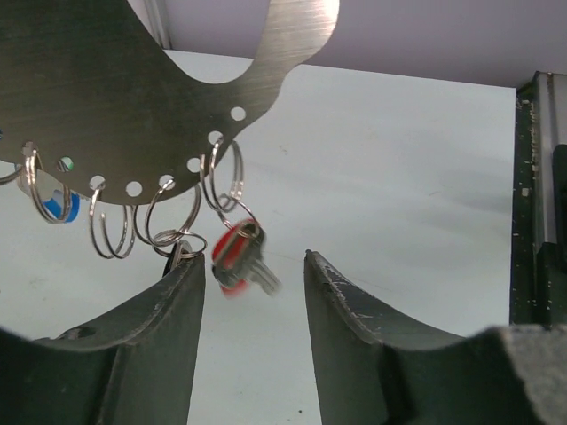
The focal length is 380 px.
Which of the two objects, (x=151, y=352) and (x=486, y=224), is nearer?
(x=151, y=352)

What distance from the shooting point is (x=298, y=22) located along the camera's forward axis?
11.6 centimetres

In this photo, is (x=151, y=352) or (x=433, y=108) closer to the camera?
(x=151, y=352)

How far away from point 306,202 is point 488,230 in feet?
0.624

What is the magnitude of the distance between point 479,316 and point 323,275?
27.8cm

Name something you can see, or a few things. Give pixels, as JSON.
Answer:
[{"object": "keyring", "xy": [102, 106]}, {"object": "red-headed key", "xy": [240, 258]}]

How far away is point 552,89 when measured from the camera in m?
0.596

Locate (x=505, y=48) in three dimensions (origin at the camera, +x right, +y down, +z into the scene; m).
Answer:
(0.350, -0.260, 0.623)

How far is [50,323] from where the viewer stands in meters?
0.341

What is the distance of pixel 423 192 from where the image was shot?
1.468ft

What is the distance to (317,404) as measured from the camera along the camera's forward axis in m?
0.286

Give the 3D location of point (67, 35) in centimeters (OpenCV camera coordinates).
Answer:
(-5.9, -4.8, 10.0)

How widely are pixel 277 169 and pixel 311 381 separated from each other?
0.270m

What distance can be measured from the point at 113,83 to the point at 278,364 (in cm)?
26.2

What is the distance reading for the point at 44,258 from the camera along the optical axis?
0.398 meters

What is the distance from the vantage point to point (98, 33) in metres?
0.102

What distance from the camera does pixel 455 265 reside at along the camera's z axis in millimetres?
373

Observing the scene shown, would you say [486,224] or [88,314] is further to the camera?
[486,224]
